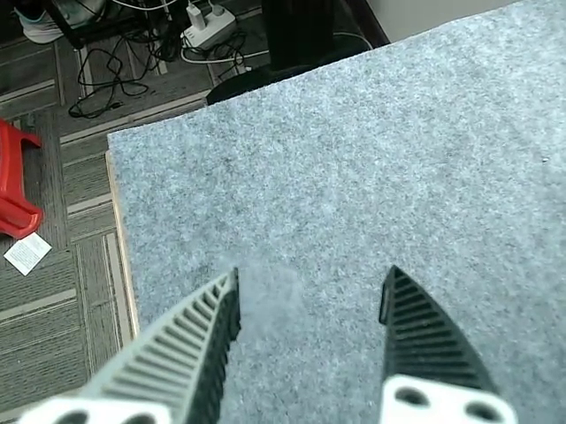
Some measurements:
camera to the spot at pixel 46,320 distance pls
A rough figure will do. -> That's 121 centimeters.
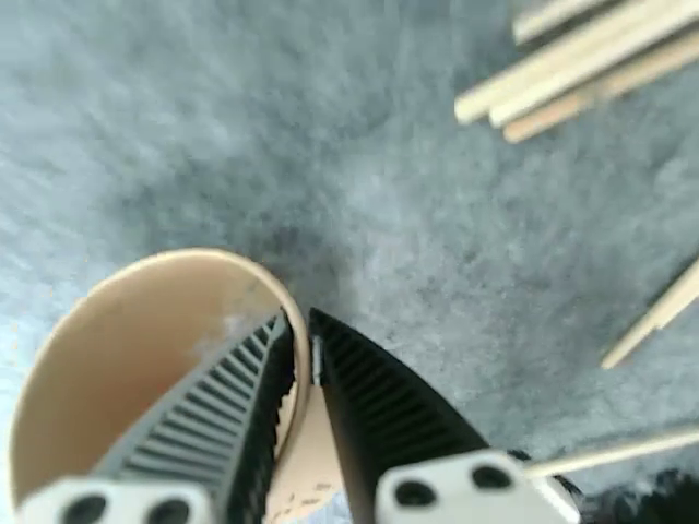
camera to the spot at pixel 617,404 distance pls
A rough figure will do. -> That's 23 centimeters.
